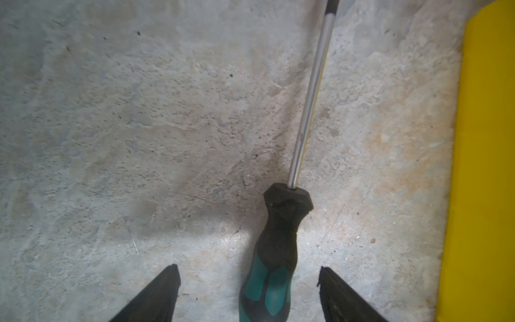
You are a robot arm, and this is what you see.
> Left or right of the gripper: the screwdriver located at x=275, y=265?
right
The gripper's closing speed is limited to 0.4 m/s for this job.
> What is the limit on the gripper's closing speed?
0.4 m/s
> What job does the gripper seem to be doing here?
Seemingly picking up or putting down a hand tool
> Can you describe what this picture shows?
A screwdriver with a black and green handle lies on a mottled grey-beige surface between two dark gripper fingers, with a yellow object along the right edge.
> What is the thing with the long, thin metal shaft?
A screwdriver
